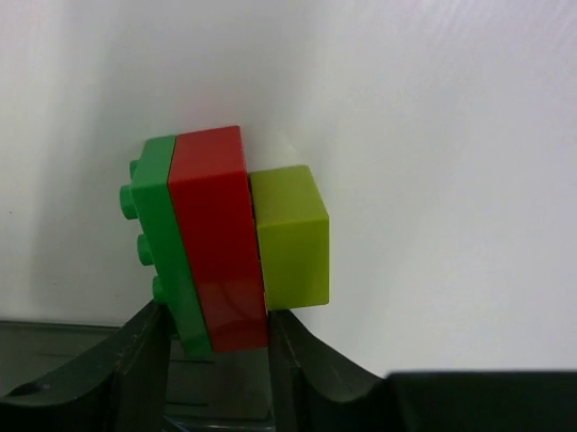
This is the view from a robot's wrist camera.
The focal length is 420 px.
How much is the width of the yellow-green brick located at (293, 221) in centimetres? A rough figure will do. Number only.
2
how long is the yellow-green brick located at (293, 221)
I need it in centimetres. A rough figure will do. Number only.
4
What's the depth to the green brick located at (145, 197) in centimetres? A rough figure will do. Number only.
10
